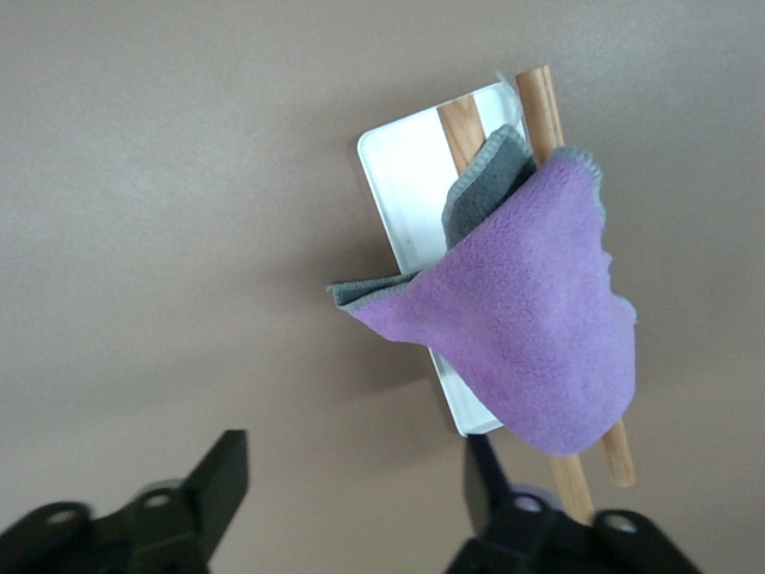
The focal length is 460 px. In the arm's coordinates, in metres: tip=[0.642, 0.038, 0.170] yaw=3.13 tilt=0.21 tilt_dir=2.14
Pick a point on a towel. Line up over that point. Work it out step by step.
Towel: at (519, 307)
Going straight down, the gripper lands at: (343, 316)
Offset right in the image ~ 0.069 m
Offset up in the image ~ 0.047 m
Image right, in the arm's axes = (cos(yaw), sin(yaw)) = (cos(3.13), sin(3.13)) = (-1.000, 0.012)
Image up, in the arm's axes = (-sin(yaw), cos(yaw)) = (-0.012, -1.000)
Move = offset right * image right + offset up * image up = 0.069 * (-1.000, 0.012) + 0.047 * (-0.012, -1.000) = (-0.070, -0.046) m
New position = tip + move = (0.642, 0.038) + (-0.070, -0.046) = (0.572, -0.008) m
Length of the move = sqrt((-0.070)**2 + (-0.046)**2) = 0.084 m
Lined up to begin with (within 0.02 m)? 0.084 >= 0.02, so no
